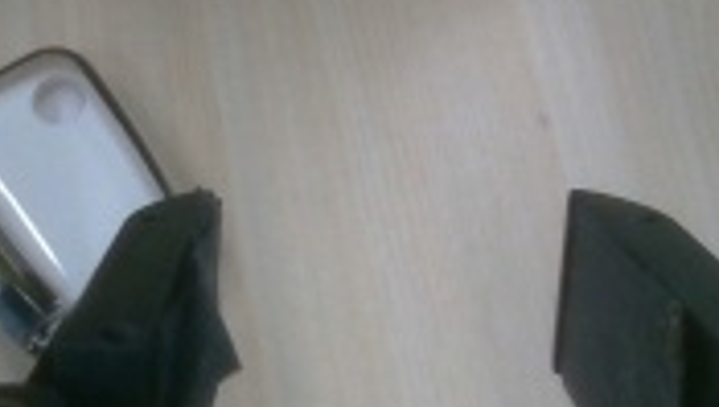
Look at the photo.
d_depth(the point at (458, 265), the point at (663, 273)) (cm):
13
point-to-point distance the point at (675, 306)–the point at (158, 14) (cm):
18
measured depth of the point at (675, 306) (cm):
8
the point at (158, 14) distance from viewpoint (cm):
22
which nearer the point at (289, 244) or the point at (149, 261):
point at (149, 261)
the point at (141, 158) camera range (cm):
20
